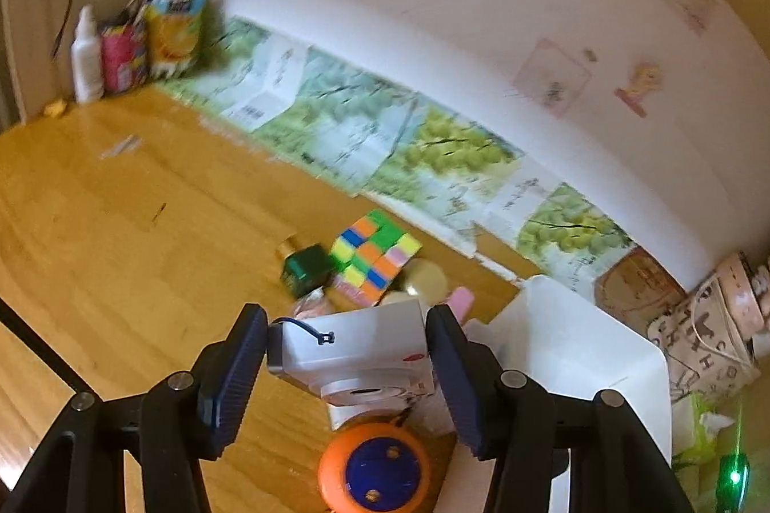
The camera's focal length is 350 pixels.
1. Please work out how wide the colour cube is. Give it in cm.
About 5.6 cm.
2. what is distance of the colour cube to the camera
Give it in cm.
About 28.3 cm.
